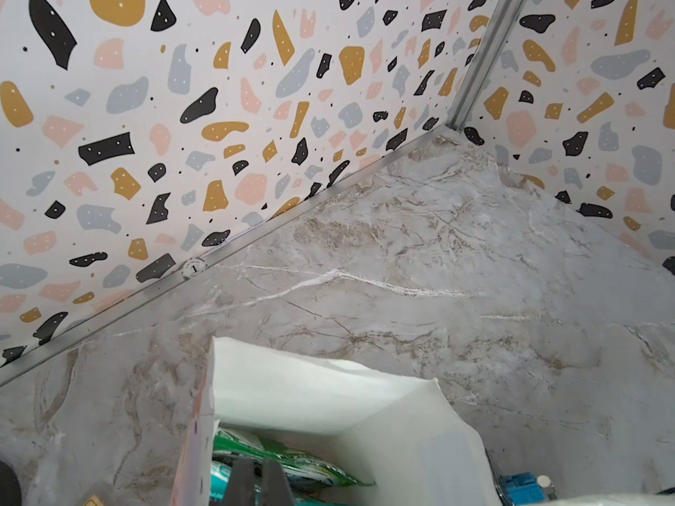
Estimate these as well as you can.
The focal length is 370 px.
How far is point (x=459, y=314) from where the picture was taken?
Around 53 cm.
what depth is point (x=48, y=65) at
Around 26 cm.
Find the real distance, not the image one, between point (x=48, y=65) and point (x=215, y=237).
Around 31 cm.
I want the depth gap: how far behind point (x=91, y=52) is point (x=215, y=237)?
Around 26 cm.
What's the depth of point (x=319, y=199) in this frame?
Around 65 cm.
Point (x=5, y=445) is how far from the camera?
Around 32 cm.
